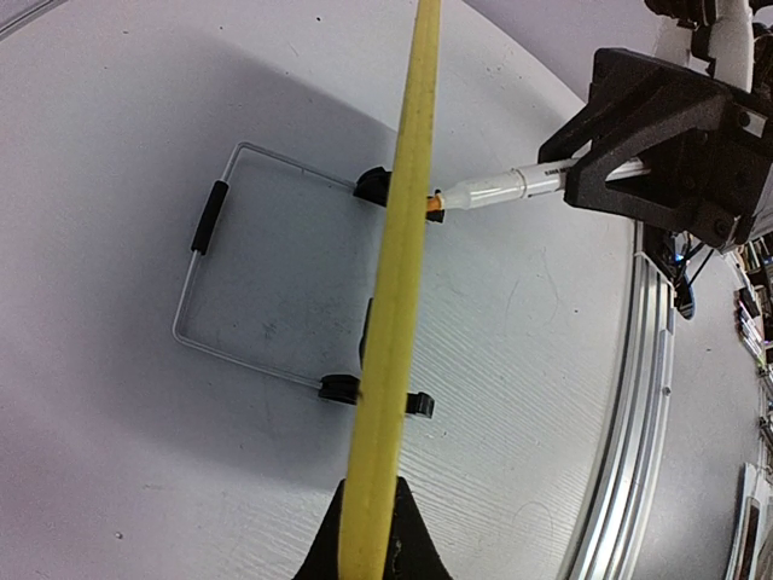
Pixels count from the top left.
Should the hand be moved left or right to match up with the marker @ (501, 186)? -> Right.
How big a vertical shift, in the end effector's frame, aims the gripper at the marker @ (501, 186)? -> 62 mm up.
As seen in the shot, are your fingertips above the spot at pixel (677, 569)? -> Yes.
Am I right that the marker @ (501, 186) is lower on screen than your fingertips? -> No.
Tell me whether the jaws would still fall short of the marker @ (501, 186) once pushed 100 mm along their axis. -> No.
